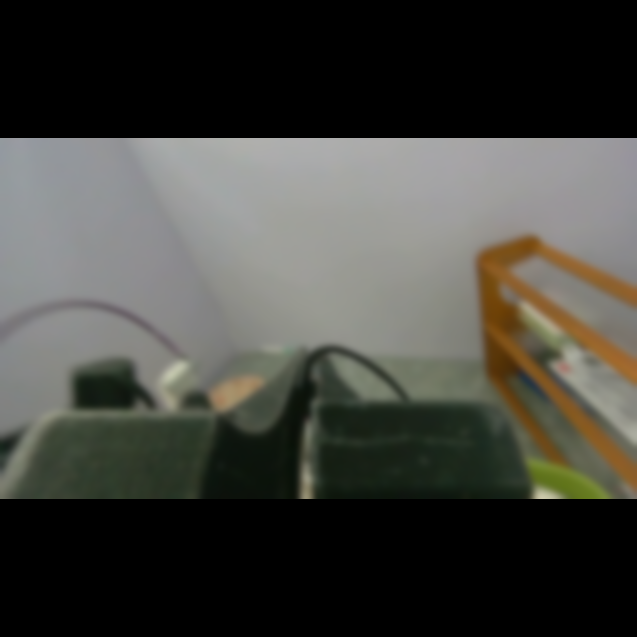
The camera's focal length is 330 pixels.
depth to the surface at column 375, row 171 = 25.1 inches
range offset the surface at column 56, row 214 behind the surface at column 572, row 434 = 5.6 inches
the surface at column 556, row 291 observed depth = 17.8 inches
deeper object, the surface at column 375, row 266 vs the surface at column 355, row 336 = the surface at column 355, row 336
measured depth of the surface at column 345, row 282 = 32.0 inches
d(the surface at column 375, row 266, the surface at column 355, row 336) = 8.9 inches
